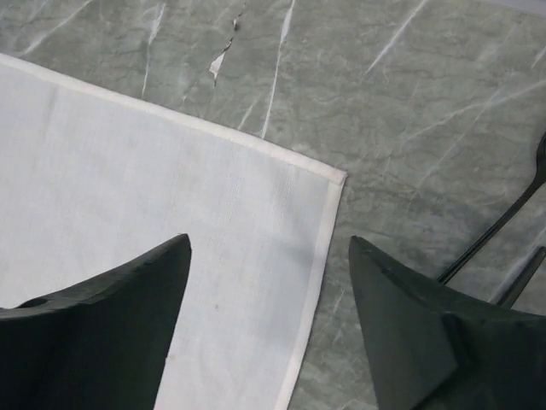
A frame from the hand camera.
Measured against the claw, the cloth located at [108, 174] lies left.
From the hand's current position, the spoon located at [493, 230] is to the right.
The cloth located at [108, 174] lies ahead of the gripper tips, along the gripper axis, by 0.10 m.
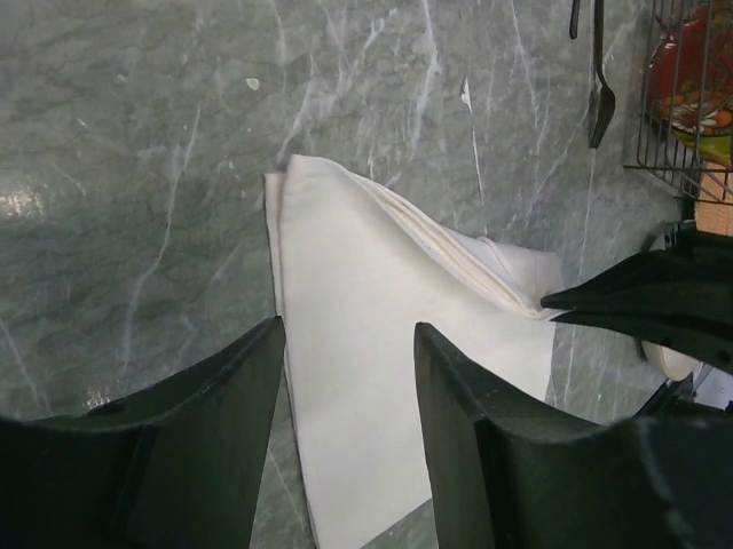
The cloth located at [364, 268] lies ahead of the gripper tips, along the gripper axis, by 0.11 m.
